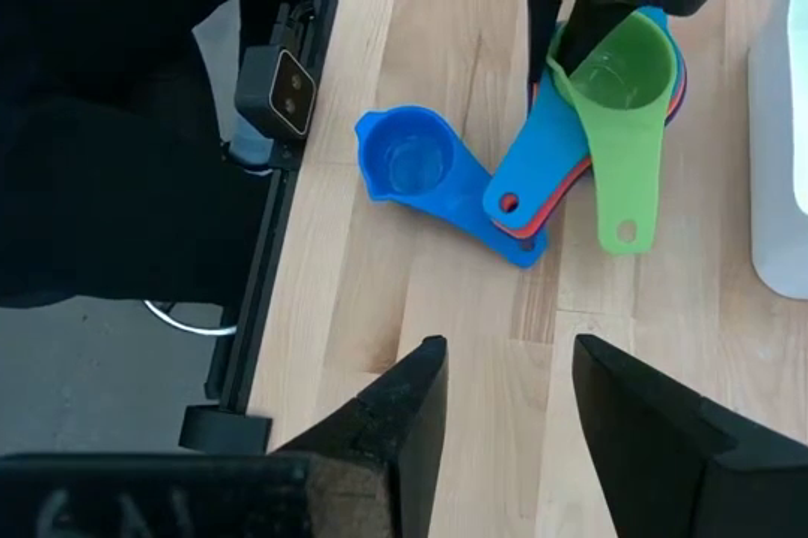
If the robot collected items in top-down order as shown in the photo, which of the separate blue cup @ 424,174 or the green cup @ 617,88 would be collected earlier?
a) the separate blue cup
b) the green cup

b

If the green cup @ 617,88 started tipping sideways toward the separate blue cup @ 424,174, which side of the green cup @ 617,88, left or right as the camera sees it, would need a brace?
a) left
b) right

a

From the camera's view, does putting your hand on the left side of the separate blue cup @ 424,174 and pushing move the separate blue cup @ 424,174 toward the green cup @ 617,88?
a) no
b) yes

b

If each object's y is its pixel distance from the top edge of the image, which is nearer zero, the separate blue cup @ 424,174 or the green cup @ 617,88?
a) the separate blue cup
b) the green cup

b

